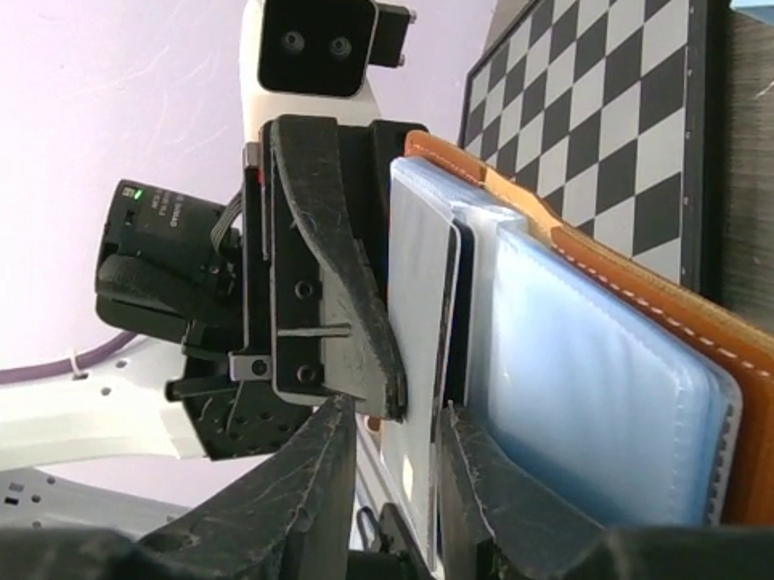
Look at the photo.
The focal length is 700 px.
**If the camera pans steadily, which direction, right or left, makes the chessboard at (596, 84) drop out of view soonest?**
left

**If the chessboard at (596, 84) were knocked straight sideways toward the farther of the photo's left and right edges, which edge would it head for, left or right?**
left

